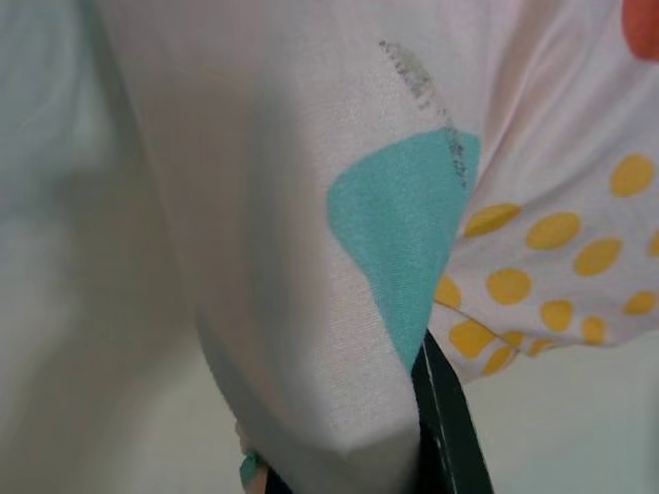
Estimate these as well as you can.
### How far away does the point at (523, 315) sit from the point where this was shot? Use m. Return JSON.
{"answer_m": 0.140}

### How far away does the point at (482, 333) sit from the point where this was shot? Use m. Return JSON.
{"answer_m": 0.142}

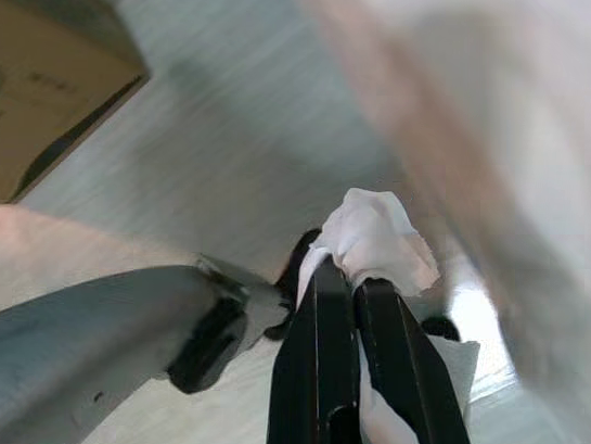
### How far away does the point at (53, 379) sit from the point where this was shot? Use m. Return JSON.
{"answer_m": 0.206}

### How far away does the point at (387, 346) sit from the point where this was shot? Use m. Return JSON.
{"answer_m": 0.074}

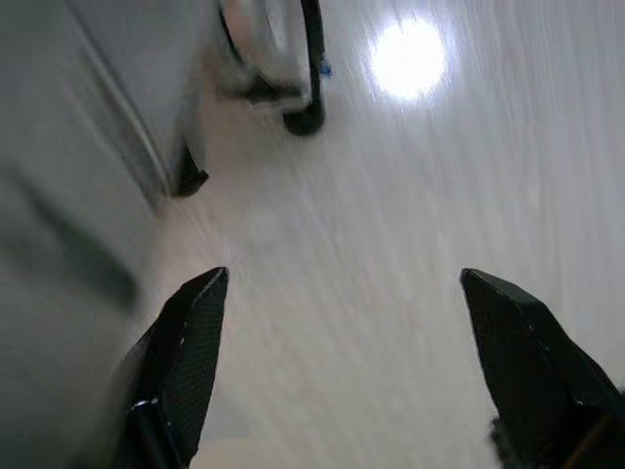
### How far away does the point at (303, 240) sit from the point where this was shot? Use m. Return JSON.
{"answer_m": 0.605}

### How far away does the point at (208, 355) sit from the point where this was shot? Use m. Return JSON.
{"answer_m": 0.092}

